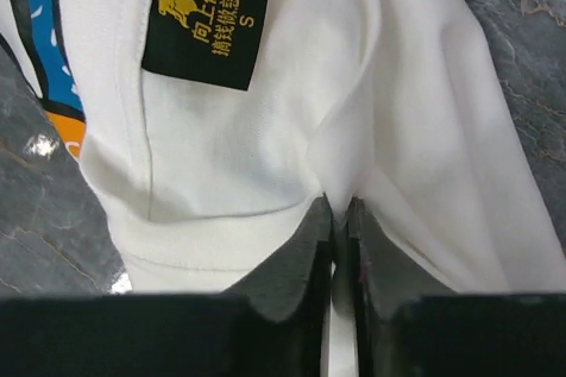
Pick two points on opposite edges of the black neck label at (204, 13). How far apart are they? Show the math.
True size ≈ 3.1 cm
Edge pixels: (151, 5), (263, 23)
Size in the image = √((263 − 151)² + (23 − 5)²) = 113 px
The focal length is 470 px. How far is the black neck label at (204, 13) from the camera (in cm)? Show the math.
Distance from the camera = focal length × true size ÷ size in the image = 470 × 3.1 ÷ 113 = 12.9 cm
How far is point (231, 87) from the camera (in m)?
0.133
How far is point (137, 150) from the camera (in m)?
0.146
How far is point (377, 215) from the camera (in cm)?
14.8
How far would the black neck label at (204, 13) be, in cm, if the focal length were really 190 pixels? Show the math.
Distance from the camera = focal length × true size ÷ size in the image = 190 × 3.1 ÷ 113 = 5.2 cm
